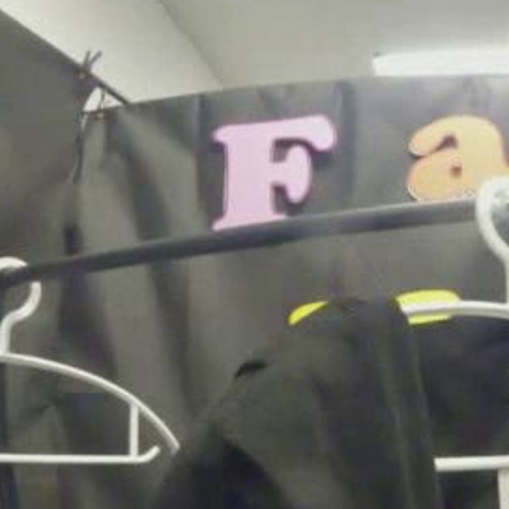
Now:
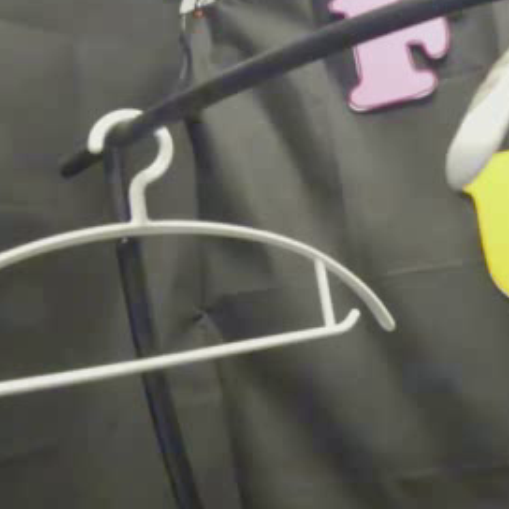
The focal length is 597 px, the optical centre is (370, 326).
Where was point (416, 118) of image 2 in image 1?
[264, 258]
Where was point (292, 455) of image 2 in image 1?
out of view
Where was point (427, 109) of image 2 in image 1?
[275, 250]
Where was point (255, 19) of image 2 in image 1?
[147, 134]
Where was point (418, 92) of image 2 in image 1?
[273, 228]
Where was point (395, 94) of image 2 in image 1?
[254, 226]
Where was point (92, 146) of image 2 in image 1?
out of view
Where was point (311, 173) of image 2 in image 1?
[166, 294]
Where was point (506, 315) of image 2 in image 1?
hidden
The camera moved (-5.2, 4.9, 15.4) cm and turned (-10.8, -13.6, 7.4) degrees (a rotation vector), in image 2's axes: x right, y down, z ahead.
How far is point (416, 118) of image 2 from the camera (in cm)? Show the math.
Match in image 1: (264, 258)
Lens distortion: too large to triangulate
Depth by eye ≈ 105.0 cm
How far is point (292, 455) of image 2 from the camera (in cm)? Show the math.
Match in image 1: out of view, so can't triangulate
Depth by eye ≈ 101.2 cm
